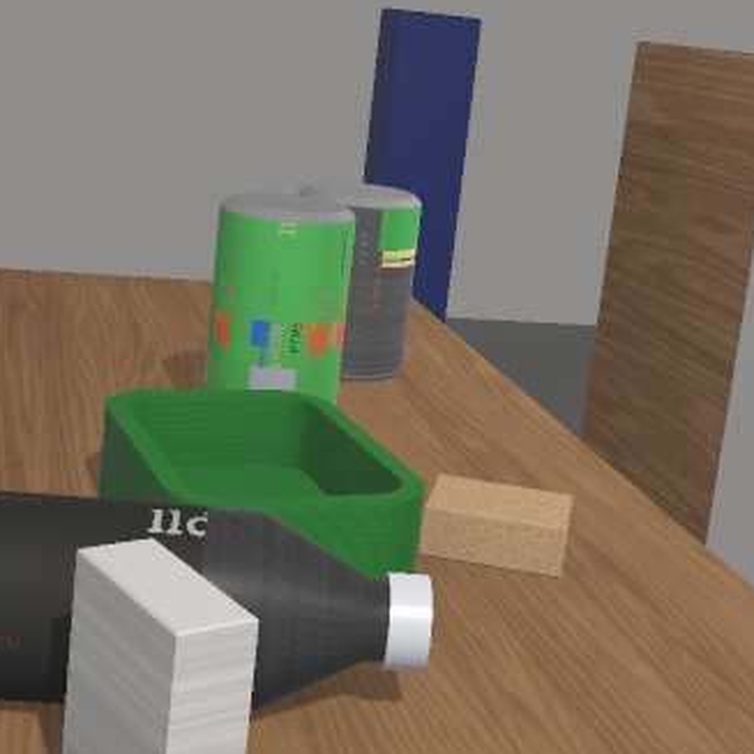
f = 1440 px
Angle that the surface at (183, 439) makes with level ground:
90 deg
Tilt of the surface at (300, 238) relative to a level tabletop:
90 deg
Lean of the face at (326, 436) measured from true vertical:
1 deg
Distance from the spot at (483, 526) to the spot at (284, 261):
0.162 metres
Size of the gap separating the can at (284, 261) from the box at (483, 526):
0.085 metres
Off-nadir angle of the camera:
75 deg
